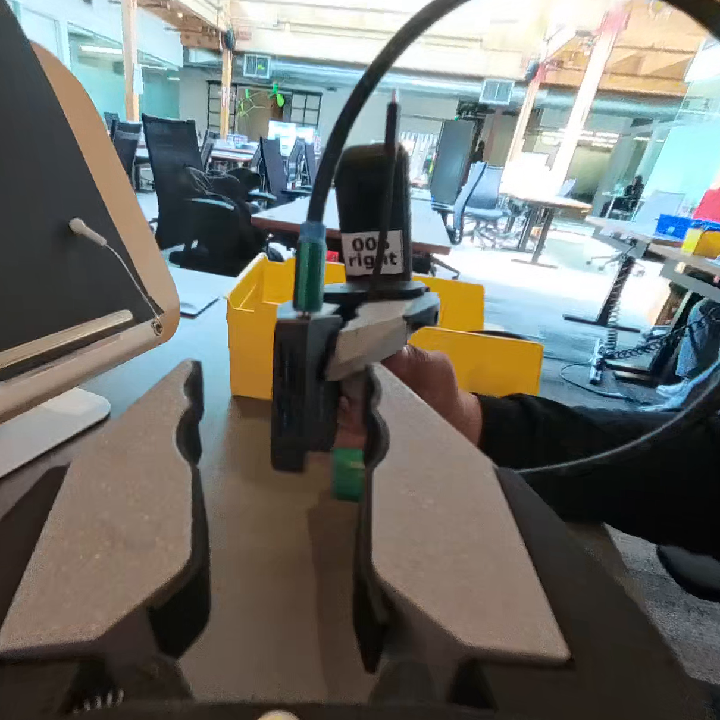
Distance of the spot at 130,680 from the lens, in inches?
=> 2.1 inches
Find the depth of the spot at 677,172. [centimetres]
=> 538.8 centimetres
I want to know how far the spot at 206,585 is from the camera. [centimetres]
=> 7.2 centimetres
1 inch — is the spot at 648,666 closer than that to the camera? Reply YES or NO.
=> NO
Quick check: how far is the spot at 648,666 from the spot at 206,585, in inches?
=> 2.4 inches
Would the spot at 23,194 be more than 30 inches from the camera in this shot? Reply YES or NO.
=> NO
